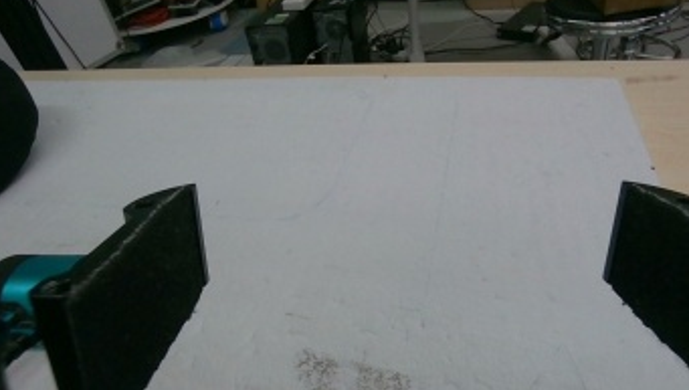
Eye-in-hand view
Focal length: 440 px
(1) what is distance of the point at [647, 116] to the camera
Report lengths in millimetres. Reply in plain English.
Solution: 325mm, roughly.
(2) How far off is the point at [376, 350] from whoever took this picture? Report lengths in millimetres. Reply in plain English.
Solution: Roughly 191mm from the viewpoint.
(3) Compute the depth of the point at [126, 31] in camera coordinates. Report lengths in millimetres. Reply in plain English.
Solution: Its depth is about 2515mm.
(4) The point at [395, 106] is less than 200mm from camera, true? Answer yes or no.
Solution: no
